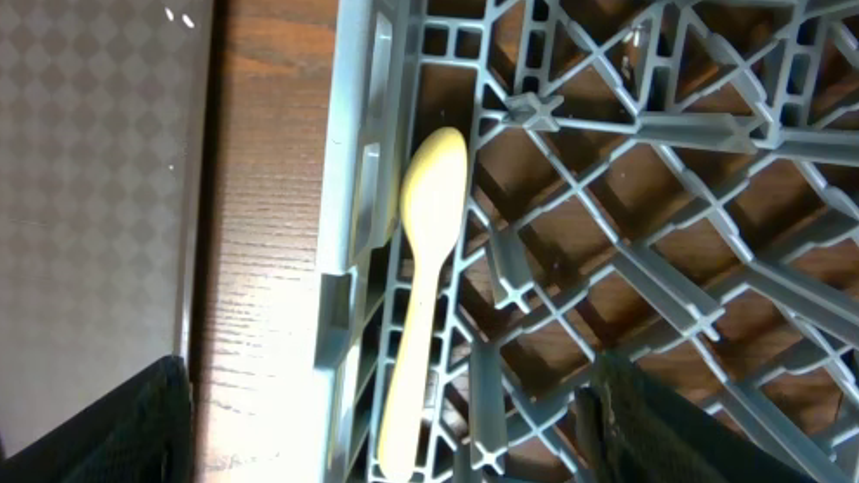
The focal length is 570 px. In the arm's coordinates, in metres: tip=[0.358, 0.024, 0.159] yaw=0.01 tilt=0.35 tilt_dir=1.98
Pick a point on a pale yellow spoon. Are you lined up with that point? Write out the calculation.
Pale yellow spoon: at (436, 181)
Spot straight below the gripper: (427, 249)
Offset right in the picture: about 0.004 m
Offset up in the picture: about 0.027 m
Picture right, in the arm's axes = (cos(yaw), sin(yaw)) = (cos(0.01), sin(0.01)) = (1.000, 0.010)
Picture up, in the arm's axes = (-sin(yaw), cos(yaw)) = (-0.010, 1.000)
Move = offset right * picture right + offset up * picture up = 0.004 * (1.000, 0.010) + 0.027 * (-0.010, 1.000) = (0.004, 0.027) m
New position = tip + move = (0.358, 0.024) + (0.004, 0.027) = (0.362, 0.051) m
Distance to move = sqrt(0.004^2 + 0.027^2) = 0.027 m
Lined up (within 0.02 m)? 0.027 >= 0.02, so no
